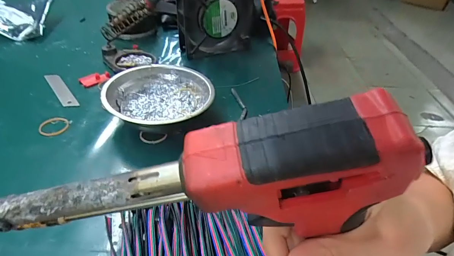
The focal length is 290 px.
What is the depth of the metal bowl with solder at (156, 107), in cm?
35.9
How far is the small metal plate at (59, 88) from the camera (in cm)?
41.8
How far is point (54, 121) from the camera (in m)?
0.354
